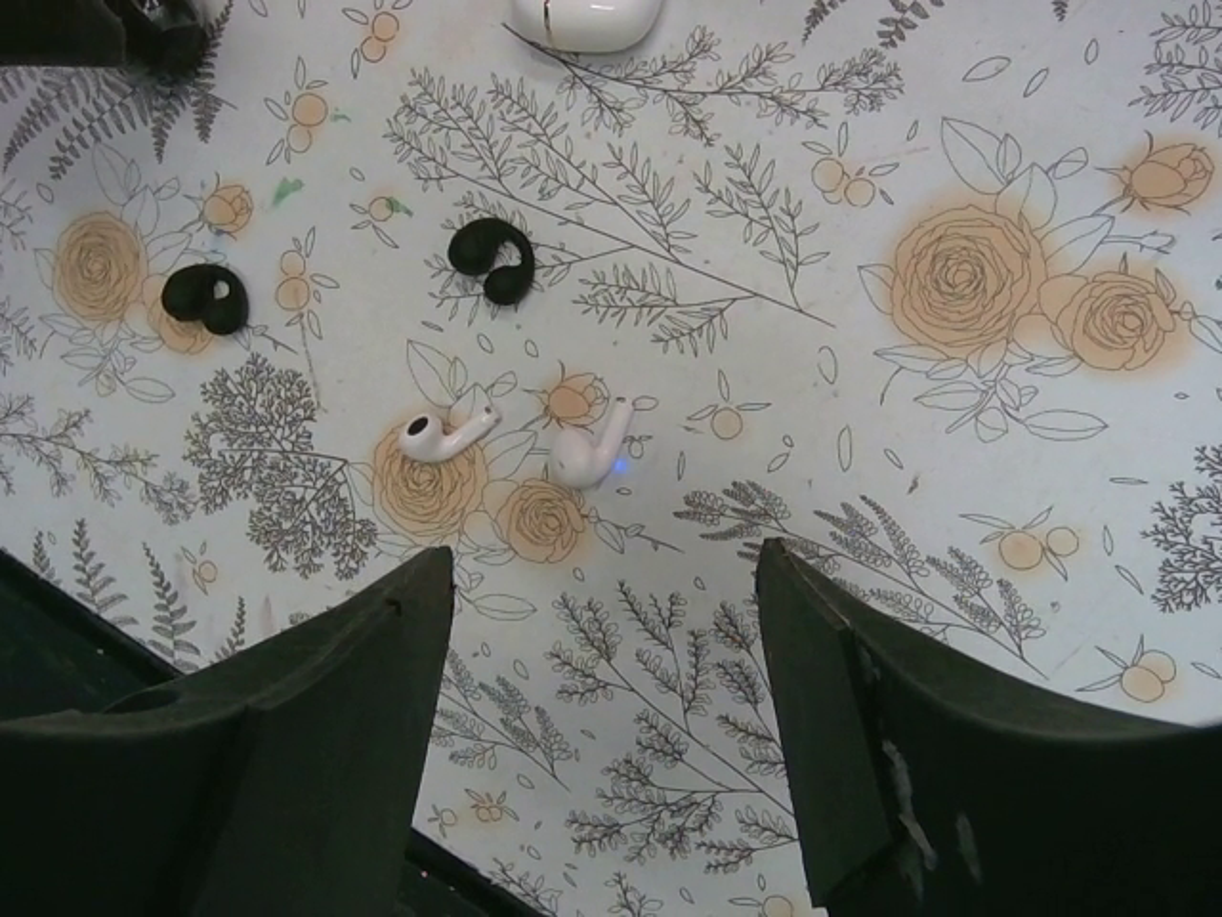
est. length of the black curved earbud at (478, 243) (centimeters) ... 2.7
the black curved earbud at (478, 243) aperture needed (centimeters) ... 1.8
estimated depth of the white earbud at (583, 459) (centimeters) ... 22.2
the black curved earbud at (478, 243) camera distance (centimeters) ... 22.6
